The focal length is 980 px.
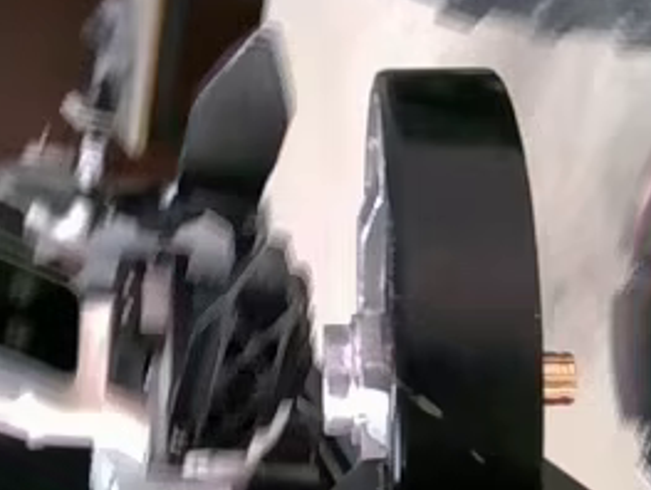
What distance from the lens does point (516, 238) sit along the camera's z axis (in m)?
0.09

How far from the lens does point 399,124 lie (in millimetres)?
95

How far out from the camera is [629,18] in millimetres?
177

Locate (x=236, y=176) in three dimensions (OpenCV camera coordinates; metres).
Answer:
(-0.023, -0.018, 0.260)

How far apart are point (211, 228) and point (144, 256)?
0.02 m

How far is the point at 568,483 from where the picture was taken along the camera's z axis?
85 mm

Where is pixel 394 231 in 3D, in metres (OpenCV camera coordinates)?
(0.006, -0.001, 0.088)

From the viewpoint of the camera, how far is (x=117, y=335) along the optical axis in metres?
0.23

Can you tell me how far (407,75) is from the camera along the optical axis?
0.10 metres

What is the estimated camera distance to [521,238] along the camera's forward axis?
89mm

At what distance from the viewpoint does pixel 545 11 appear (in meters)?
0.18

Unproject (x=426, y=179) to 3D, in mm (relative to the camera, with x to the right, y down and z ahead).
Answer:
(9, -6, 91)

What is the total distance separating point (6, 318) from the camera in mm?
237
